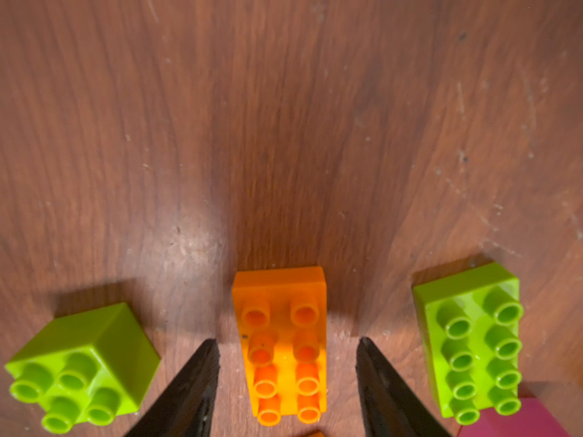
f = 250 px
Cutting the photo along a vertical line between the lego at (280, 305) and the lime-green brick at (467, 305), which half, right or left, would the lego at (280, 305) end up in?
left

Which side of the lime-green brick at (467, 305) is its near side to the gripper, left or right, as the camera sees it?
left

